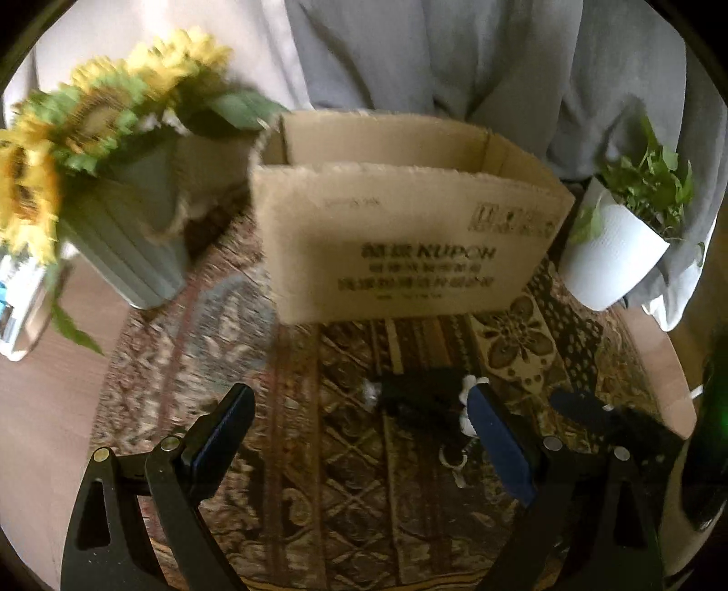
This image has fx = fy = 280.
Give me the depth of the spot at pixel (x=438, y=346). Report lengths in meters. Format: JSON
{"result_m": 0.240}
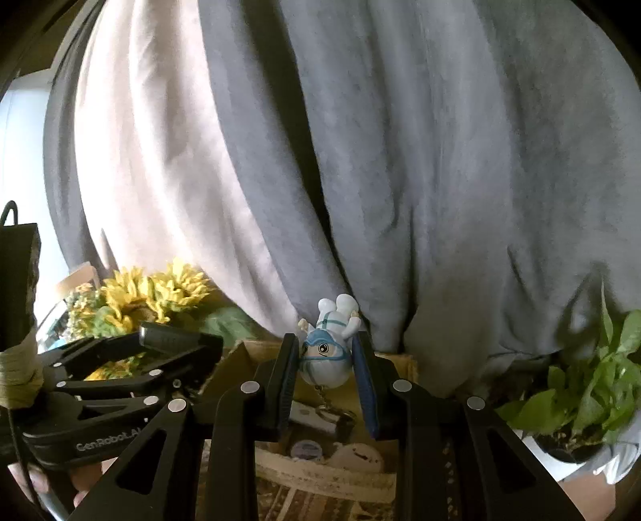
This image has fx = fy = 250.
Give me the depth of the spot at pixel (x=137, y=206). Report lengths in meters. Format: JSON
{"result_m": 0.325}
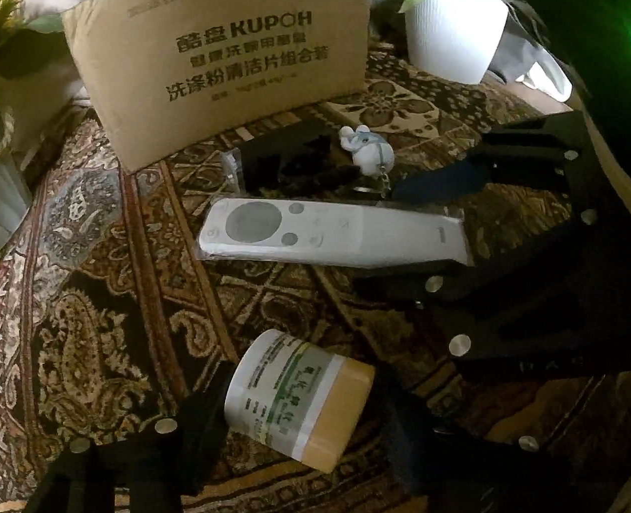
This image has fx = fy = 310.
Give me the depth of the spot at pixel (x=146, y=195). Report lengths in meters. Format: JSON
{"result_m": 0.188}
